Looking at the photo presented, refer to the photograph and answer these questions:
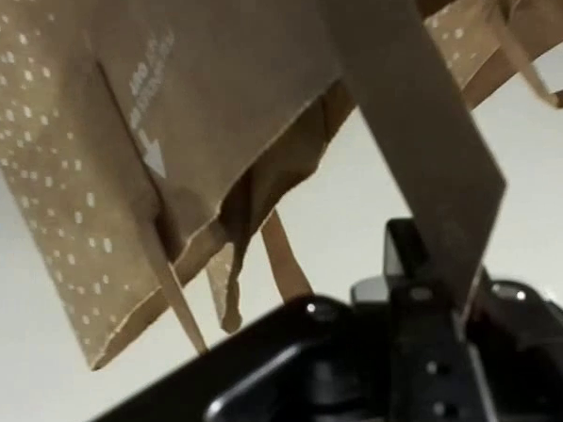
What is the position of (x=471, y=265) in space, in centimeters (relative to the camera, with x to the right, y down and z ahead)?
(3.6, 1.0, 13.0)

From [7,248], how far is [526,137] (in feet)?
2.019

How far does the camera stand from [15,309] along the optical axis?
64.4cm

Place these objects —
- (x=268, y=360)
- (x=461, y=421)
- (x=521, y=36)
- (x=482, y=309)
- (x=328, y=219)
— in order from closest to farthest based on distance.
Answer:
(x=461, y=421)
(x=268, y=360)
(x=482, y=309)
(x=521, y=36)
(x=328, y=219)

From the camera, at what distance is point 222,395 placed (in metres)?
0.100

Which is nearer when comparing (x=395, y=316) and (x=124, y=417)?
(x=124, y=417)

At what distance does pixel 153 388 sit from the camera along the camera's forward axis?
102 mm

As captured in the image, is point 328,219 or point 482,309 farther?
point 328,219

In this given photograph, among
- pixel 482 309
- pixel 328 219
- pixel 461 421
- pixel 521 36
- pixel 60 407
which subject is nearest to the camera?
pixel 461 421

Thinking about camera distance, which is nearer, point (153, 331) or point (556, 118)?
point (153, 331)

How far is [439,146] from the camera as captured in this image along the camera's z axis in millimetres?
126

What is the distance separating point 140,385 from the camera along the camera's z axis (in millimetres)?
644

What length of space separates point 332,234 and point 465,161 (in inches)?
24.85

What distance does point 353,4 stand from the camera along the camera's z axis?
13.0 centimetres

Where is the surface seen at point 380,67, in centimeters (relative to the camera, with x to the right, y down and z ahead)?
(1.9, -2.7, 12.8)

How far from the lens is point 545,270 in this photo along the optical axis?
79.4 centimetres

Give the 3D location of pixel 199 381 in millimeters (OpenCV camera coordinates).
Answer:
(-12, 25, 104)

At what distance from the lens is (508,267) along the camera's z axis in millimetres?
785

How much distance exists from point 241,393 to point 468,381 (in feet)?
0.106

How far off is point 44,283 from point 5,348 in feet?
0.223

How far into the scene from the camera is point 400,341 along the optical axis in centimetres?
10.7
